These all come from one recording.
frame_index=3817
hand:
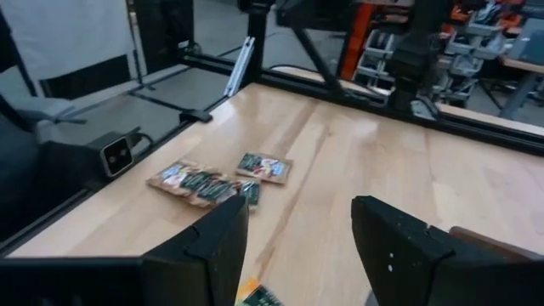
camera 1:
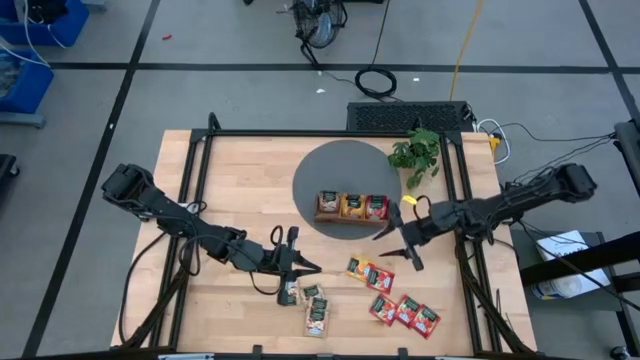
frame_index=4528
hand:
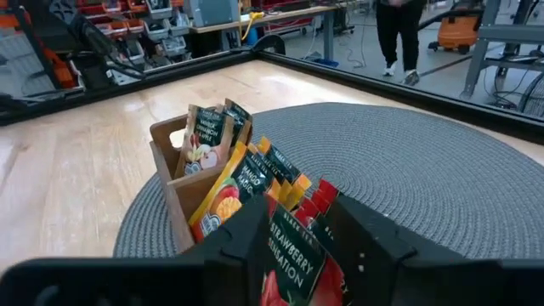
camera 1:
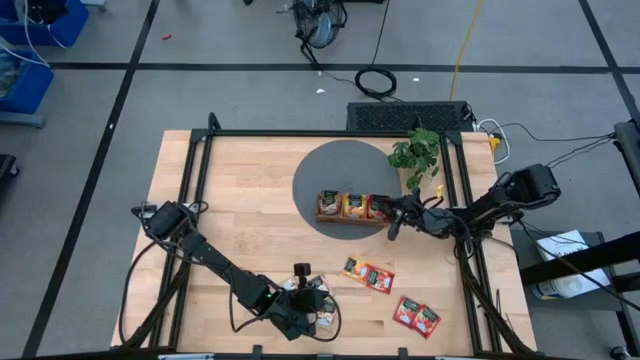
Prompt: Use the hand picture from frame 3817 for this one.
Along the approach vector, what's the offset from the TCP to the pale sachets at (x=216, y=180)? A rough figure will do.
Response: 23 centimeters.

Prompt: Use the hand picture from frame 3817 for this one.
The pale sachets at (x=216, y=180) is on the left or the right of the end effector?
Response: Left.

